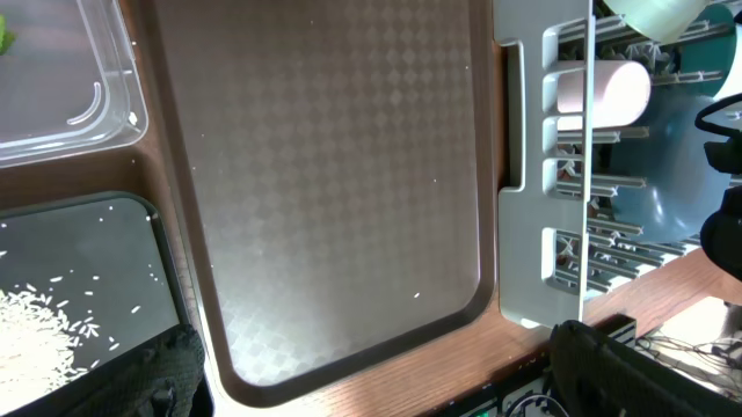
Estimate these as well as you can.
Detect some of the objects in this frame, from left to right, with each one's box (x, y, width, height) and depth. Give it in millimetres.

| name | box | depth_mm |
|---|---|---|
| clear plastic container | [0, 0, 148, 168] | 232 |
| white rice | [0, 291, 85, 124] | 249 |
| black tray | [0, 192, 189, 176] | 258 |
| brown baking tray | [136, 0, 359, 407] | 326 |
| gray dish rack | [494, 0, 206, 327] | 391 |
| blue bowl | [610, 89, 120, 153] | 418 |

